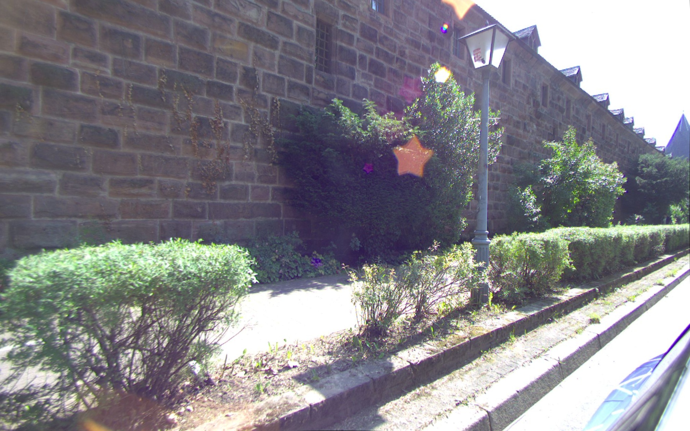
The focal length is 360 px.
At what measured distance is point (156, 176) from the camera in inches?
259

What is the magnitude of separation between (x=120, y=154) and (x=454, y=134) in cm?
755

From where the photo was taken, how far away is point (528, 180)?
1530 centimetres

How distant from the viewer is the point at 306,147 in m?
7.97

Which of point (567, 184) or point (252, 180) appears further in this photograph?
point (567, 184)

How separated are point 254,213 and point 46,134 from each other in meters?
3.71

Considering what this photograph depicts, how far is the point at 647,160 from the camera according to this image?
3077 centimetres

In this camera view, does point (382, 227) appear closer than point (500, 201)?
Yes

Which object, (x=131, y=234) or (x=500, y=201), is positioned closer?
(x=131, y=234)

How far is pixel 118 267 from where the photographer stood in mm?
5216

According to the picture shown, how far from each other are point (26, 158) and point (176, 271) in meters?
2.75

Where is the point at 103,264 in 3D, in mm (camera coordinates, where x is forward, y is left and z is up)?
(5254, 3485, -761)

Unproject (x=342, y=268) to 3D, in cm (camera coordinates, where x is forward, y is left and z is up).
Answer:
(799, -5, -123)

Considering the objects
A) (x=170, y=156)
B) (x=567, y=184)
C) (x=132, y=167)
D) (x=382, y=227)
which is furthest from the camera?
(x=567, y=184)

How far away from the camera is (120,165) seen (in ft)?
20.2

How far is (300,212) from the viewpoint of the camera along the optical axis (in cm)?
837

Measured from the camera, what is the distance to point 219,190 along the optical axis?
288 inches

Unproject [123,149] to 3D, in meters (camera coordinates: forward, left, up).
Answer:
(6.21, 3.78, 1.04)

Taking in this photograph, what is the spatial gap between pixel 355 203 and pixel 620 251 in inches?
228

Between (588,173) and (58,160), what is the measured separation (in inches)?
687

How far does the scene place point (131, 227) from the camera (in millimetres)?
6297

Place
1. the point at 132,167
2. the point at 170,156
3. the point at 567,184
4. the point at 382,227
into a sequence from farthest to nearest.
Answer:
1. the point at 567,184
2. the point at 382,227
3. the point at 170,156
4. the point at 132,167

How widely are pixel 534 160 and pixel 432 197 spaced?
11430mm
